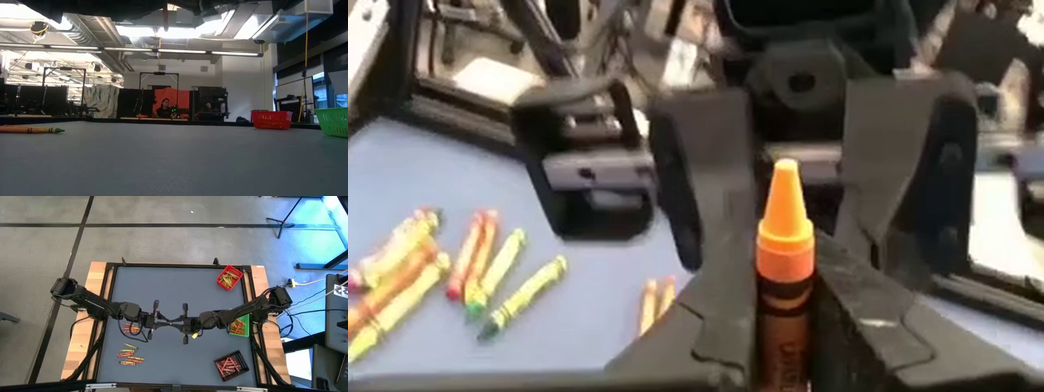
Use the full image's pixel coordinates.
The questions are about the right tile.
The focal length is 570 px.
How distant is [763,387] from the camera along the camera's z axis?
0.303 feet

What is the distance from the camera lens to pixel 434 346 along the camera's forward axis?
340 millimetres

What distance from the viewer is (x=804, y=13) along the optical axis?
16.3 cm

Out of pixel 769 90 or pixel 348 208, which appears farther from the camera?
pixel 348 208

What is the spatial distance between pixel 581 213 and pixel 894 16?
0.123m

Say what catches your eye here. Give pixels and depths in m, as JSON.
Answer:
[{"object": "orange crayon", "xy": [782, 295], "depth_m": 0.087}]

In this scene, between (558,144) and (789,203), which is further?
(558,144)

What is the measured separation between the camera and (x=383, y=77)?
0.489 meters

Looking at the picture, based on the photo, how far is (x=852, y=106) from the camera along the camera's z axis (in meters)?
0.142

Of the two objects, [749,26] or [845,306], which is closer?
[845,306]

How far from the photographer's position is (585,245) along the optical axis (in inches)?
17.95

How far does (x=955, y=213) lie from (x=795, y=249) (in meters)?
0.081

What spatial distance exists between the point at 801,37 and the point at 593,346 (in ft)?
0.901

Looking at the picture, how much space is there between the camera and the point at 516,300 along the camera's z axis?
38.0 cm

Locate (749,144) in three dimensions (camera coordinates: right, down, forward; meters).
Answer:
(0.014, -0.014, 0.146)

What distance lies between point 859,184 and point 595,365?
277mm

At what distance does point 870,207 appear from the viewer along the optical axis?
12.7 cm

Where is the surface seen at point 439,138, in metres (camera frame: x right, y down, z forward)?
(-0.229, -0.052, 0.511)
